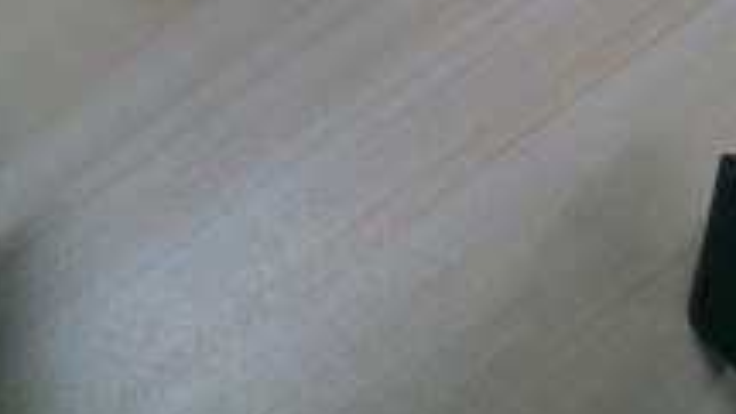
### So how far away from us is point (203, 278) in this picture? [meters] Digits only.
0.105

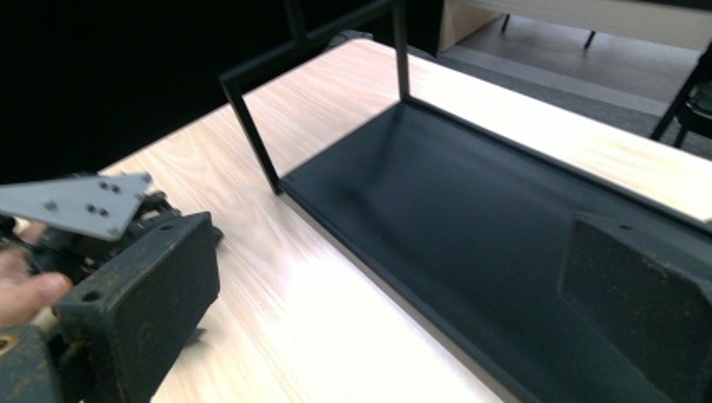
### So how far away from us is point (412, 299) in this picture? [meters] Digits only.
0.262

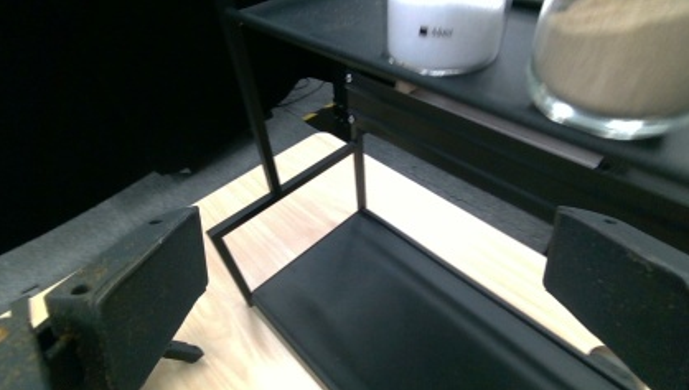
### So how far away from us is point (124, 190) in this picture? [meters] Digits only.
1.446

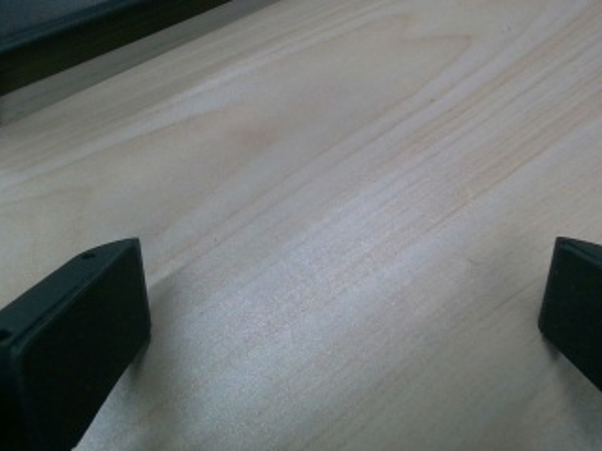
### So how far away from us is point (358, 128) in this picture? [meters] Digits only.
0.134

